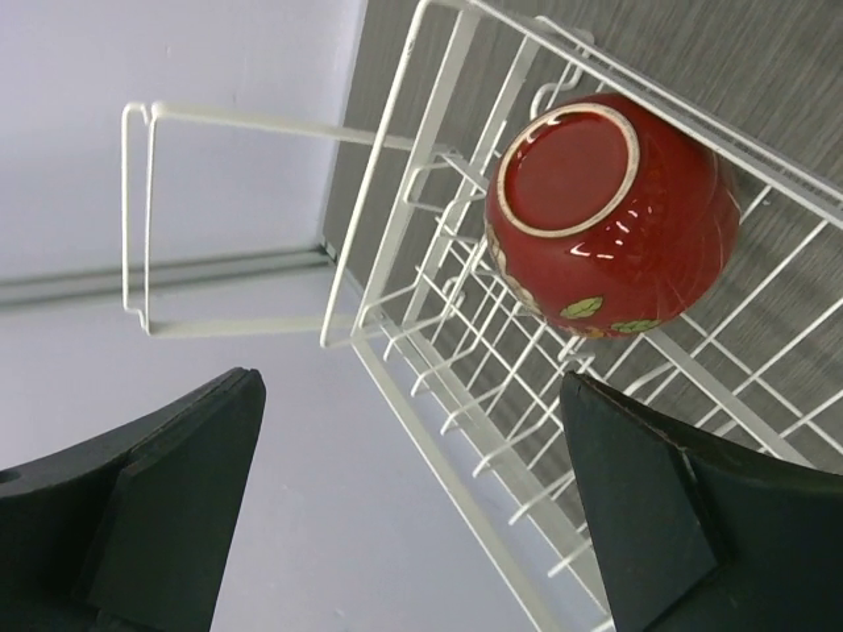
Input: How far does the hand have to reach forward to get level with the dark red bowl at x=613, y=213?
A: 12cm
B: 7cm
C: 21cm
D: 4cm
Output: B
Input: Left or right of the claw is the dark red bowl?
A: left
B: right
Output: B
